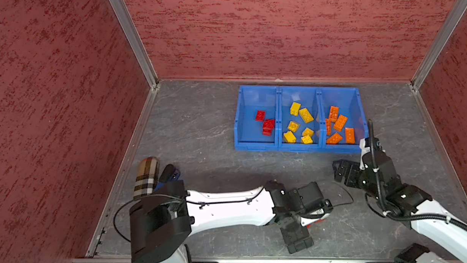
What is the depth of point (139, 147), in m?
1.031
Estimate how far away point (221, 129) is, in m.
1.078
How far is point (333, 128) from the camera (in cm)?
107.4
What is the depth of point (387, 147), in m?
1.036
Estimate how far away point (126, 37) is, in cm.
106.2
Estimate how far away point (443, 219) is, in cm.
53.4
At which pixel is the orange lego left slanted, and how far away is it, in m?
(336, 138), 1.041 m
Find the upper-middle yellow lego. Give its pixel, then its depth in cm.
(295, 107), 112.1 cm
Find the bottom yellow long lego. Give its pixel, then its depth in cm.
(306, 115), 109.9 cm
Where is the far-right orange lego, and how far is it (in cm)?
(333, 113), 110.6 cm
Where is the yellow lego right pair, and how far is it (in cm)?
(292, 126), 106.9 cm
